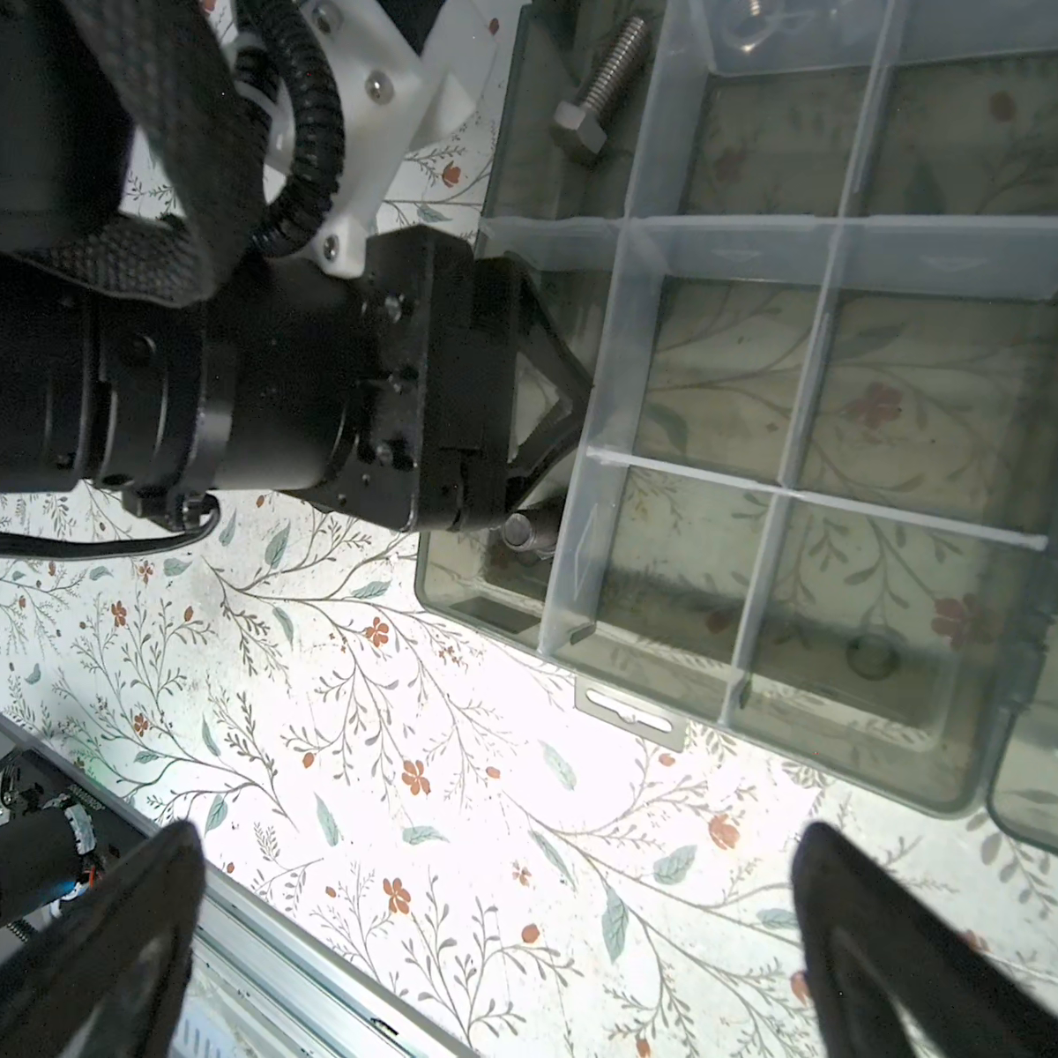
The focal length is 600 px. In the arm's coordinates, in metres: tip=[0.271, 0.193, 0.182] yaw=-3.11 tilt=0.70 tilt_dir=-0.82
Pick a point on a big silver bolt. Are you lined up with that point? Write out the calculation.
Big silver bolt: at (579, 115)
Going straight down, the gripper lands at: (693, 664)
Gap right in the image ≈ -0.036 m
Gap up in the image ≈ 0.208 m
Image right, in the arm's axes = (cos(yaw), sin(yaw)) = (cos(-3.11), sin(-3.11)) = (-1.000, -0.032)
Image up, in the arm's axes = (-sin(yaw), cos(yaw)) = (0.032, -1.000)
Move = gap right × image right + gap up × image up = -0.036 × (-1.000, -0.032) + 0.208 × (0.032, -1.000) = (0.043, -0.207) m
Target = tip + move = (0.271, 0.193) + (0.043, -0.207) = (0.314, -0.014) m
Distance to move = √(0.043² + (-0.207)²) = 0.211 m
Lined up (within 0.02 m)? 0.211 ≥ 0.02, so no
